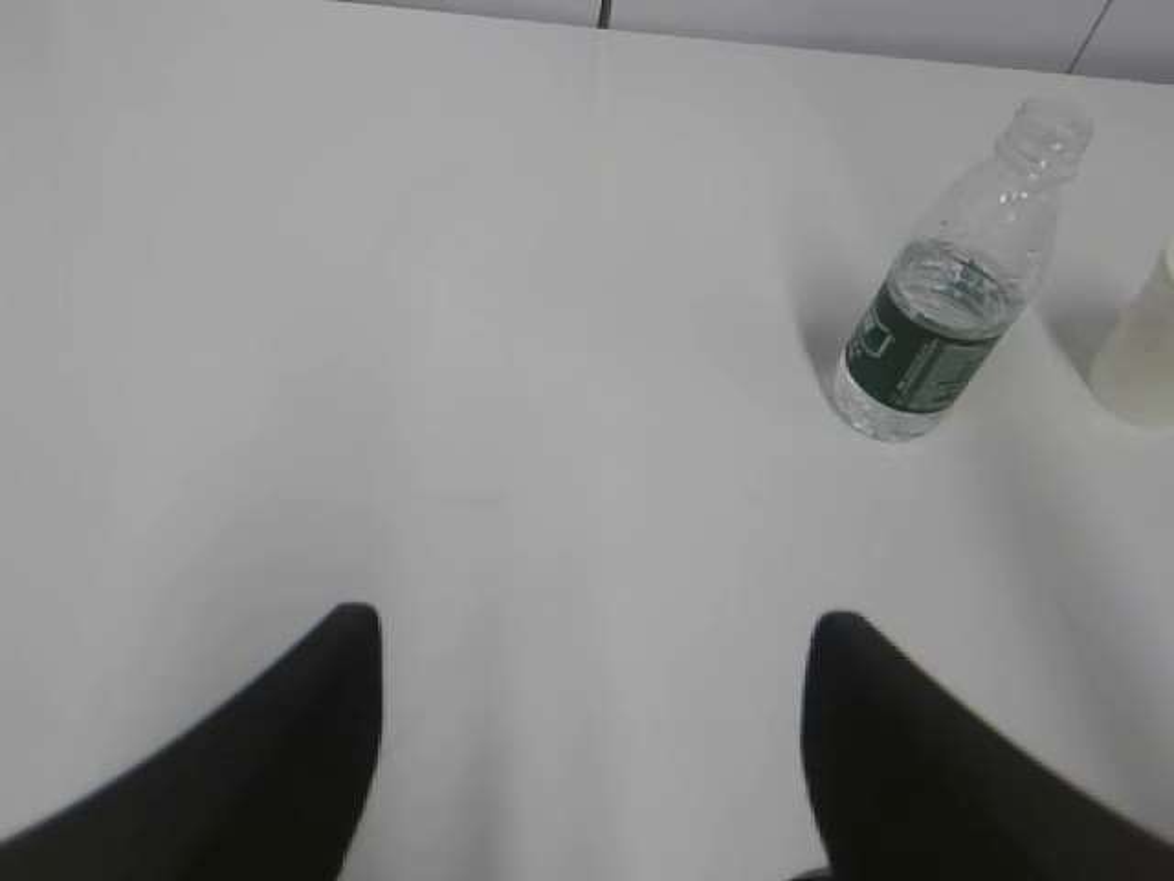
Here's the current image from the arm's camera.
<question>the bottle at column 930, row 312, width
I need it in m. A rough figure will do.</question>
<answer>0.05m</answer>
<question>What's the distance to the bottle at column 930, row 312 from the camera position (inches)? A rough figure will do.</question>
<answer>Around 15in.</answer>
